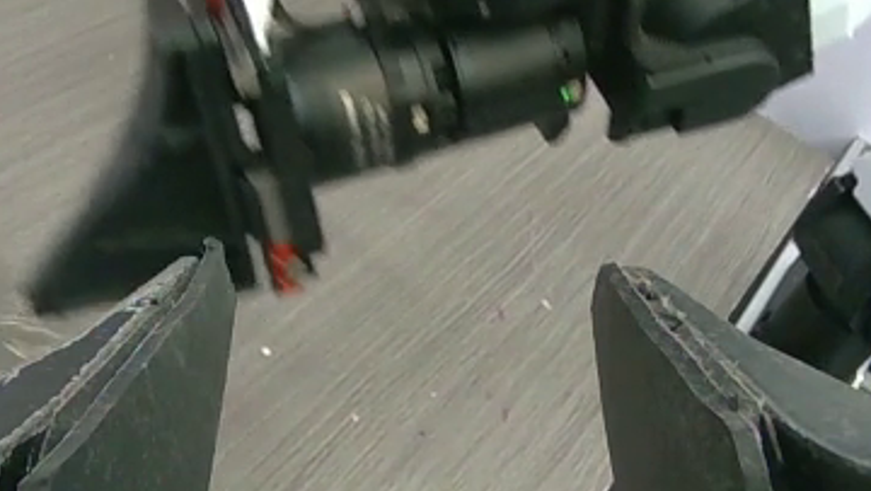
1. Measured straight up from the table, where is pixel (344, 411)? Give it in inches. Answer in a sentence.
Pixel (344, 411) is 0.0 inches above the table.
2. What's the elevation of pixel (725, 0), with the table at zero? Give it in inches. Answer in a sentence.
Pixel (725, 0) is 11.8 inches above the table.
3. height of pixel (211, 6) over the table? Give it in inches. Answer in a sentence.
Relative to the table, the height of pixel (211, 6) is 10.6 inches.
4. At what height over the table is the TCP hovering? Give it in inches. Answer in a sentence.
The fingertips are 12.9 inches off the table.
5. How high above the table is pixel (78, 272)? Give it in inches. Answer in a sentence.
Measured up from the table, pixel (78, 272) is at 6.8 inches.
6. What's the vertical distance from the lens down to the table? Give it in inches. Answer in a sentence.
The camera is 17.3 inches above the table.
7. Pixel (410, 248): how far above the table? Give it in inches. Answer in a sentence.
Pixel (410, 248) is 0.0 inches above the table.
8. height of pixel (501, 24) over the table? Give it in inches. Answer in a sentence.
Pixel (501, 24) is 10.8 inches above the table.
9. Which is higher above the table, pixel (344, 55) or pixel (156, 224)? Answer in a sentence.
Of pixel (344, 55) and pixel (156, 224), pixel (344, 55) is higher.
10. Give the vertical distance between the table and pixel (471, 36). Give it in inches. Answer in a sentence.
Relative to the table, the height of pixel (471, 36) is 10.6 inches.
